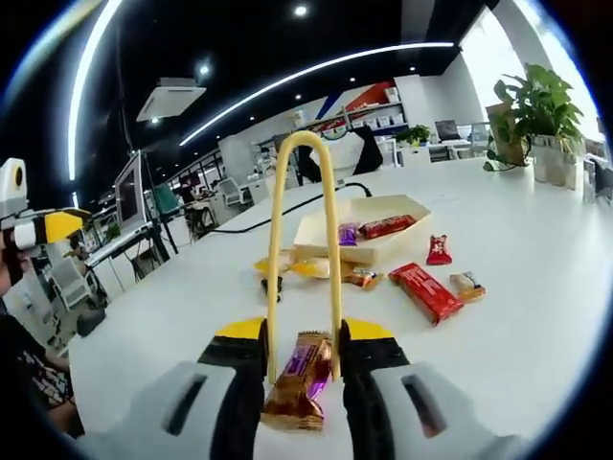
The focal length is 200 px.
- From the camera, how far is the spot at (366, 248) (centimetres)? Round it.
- 20 cm
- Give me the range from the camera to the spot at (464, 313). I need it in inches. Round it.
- 4 in
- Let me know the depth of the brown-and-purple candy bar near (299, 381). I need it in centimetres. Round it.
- 9 cm
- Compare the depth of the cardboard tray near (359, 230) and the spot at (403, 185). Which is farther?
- the spot at (403, 185)
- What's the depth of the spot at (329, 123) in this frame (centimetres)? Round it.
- 452 cm
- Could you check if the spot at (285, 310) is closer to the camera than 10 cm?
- nope
